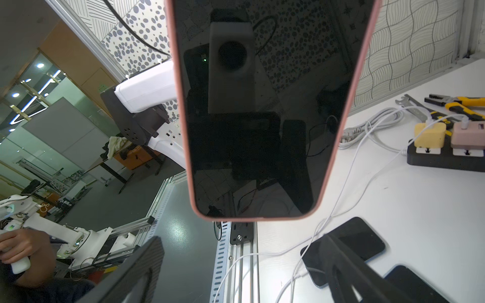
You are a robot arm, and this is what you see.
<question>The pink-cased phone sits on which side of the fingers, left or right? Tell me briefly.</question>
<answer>From what I can see, left.</answer>
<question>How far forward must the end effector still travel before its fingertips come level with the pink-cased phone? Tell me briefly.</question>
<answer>I'd say 13 mm.</answer>
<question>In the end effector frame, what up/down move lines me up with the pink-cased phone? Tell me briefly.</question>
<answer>I'd say 97 mm up.</answer>
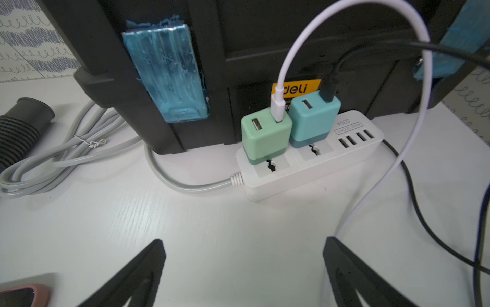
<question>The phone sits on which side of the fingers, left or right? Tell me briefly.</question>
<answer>From what I can see, left.</answer>
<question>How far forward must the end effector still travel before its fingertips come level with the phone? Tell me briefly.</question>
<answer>I'd say 16 mm.</answer>
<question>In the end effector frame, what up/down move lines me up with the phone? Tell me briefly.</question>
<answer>I'd say 79 mm down.</answer>
